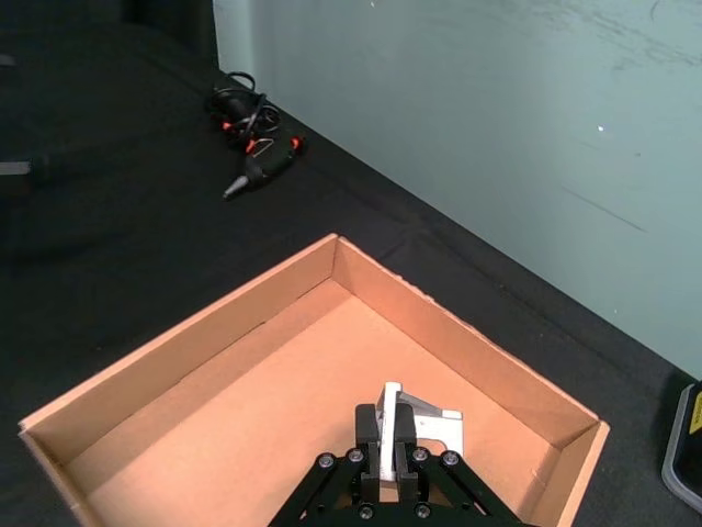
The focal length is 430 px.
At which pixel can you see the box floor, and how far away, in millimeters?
[274, 406], 247 millimeters

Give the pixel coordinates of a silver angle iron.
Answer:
[428, 422]

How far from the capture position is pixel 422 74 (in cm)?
67.3

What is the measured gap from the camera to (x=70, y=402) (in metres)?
0.19

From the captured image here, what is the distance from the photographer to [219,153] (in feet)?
1.40

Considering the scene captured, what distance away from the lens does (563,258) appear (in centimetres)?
63.8

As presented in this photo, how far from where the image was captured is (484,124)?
63.6 centimetres

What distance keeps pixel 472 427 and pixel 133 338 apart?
0.705 ft

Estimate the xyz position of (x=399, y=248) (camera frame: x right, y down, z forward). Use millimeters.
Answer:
(42, -13, 368)

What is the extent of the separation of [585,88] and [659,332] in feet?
1.12

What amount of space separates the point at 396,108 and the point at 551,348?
53.8cm

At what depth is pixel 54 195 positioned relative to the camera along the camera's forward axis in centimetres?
34.8

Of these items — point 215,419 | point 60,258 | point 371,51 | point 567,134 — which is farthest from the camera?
point 371,51

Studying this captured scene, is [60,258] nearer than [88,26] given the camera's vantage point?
Yes

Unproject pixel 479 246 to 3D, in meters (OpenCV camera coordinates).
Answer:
(0.116, -0.016, 0.386)

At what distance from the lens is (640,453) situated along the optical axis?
266 mm

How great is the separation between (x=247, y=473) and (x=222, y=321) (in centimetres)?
8.4

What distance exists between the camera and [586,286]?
63.2 cm
